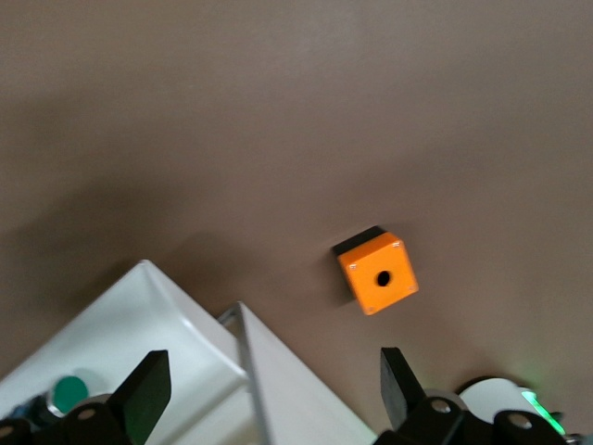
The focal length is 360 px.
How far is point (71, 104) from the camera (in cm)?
36.5
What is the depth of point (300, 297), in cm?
48.7
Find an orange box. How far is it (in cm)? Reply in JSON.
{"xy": [373, 260], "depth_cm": 42.6}
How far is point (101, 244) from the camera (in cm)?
41.1
